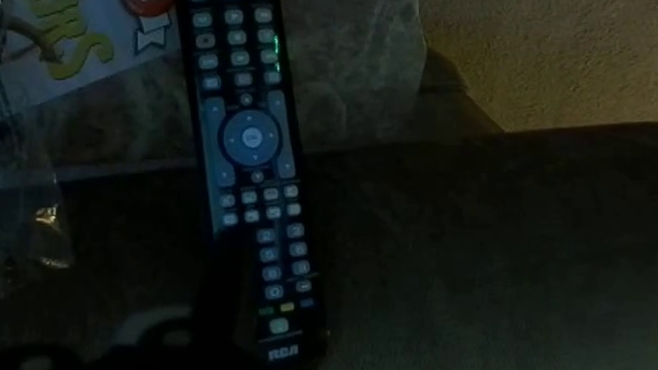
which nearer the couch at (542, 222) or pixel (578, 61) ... The couch at (542, 222)
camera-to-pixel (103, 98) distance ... 41cm
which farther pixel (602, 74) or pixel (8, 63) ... Pixel (602, 74)
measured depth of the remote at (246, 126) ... 35cm
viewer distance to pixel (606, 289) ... 45cm
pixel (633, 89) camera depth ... 130cm
